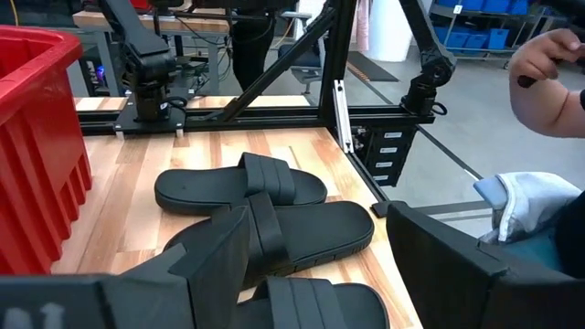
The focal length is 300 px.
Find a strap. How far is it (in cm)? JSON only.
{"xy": [269, 175], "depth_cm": 40.6}
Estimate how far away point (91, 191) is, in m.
0.433
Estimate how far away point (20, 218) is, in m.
0.253
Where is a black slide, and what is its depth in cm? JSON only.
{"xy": [192, 191], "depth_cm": 40.6}
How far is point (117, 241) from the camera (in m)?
0.363
